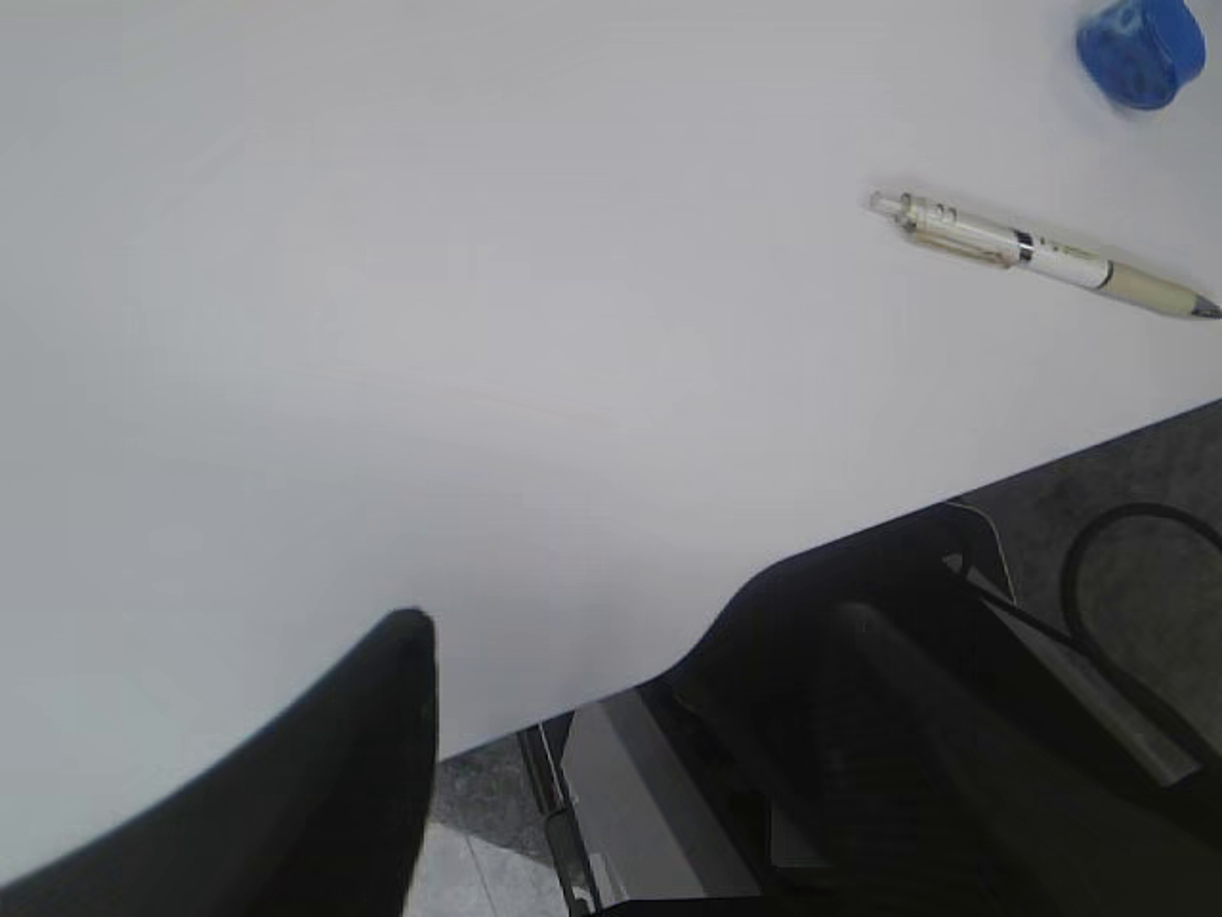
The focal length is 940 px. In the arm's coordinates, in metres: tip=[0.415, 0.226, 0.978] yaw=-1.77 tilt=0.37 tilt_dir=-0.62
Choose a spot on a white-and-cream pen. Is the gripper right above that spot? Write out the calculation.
White-and-cream pen: at (1041, 258)
Going straight down, the gripper lands at: (527, 498)
Error right in the image ≈ 0.191 m
Error up in the image ≈ 0.088 m
Image right, in the arm's axes = (cos(yaw), sin(yaw)) = (cos(-1.77), sin(-1.77)) = (-0.198, -0.980)
Image up, in the arm's axes = (-sin(yaw), cos(yaw)) = (0.980, -0.198)
Move = error right × image right + error up × image up = 0.191 × (-0.198, -0.980) + 0.088 × (0.980, -0.198) = (0.048, -0.205) m
Goal = tip + move = (0.415, 0.226) + (0.048, -0.205) = (0.463, 0.021) m
Distance to move = √(0.048² + (-0.205)²) = 0.211 m
Lined up (within 0.02 m)? 0.211 ≥ 0.02, so no
